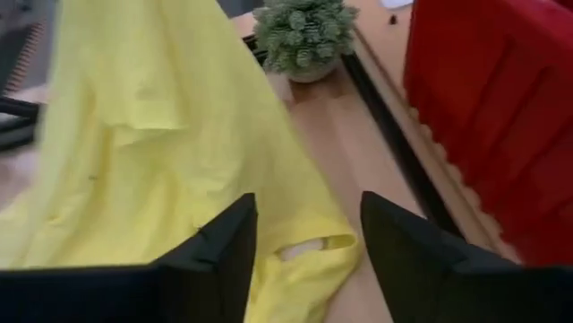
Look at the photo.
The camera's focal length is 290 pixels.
Question: Report the distance the small potted plant lies ahead of the fingertips along the gripper's heading. A rough figure will do.
Answer: 306 mm

Question: vertical distance from gripper axis to the small potted plant (gripper frame)? A rough figure will do.
Answer: up by 75 mm

